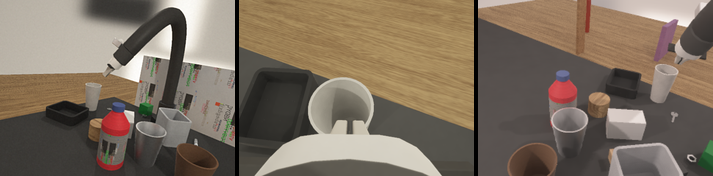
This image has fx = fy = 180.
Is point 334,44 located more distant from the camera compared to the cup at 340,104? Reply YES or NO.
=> YES.
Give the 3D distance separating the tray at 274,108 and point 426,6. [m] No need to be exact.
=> 1.6
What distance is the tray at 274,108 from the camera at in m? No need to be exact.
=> 0.3
